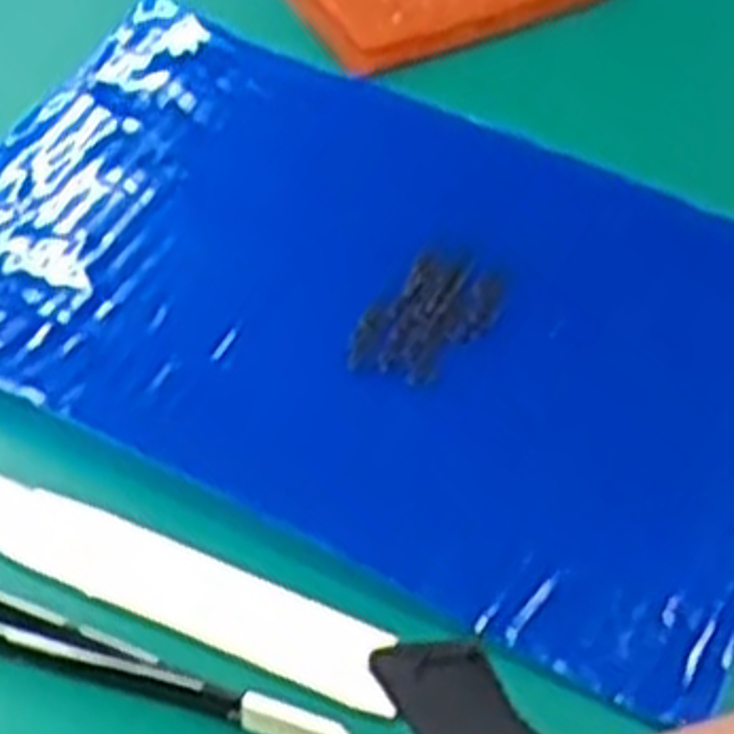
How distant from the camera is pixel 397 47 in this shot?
1.440 ft

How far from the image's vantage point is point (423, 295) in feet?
1.237

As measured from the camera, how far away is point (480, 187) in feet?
1.311

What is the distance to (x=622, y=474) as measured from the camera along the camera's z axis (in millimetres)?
346

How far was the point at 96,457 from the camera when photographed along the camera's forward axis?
33.6cm

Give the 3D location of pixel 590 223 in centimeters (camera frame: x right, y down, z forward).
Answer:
(5.6, -3.6, 39.2)

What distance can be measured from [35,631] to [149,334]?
9.3cm

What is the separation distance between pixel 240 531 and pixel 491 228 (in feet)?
0.362

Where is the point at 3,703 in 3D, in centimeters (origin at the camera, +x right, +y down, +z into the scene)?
(-7.4, 6.8, 30.4)

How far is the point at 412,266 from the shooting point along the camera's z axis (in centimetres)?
38.1

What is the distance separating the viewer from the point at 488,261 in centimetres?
38.1

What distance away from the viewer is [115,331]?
371 millimetres

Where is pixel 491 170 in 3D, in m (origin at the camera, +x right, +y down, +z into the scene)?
(0.032, -0.051, 0.406)

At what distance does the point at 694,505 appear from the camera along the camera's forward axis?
33.9 cm
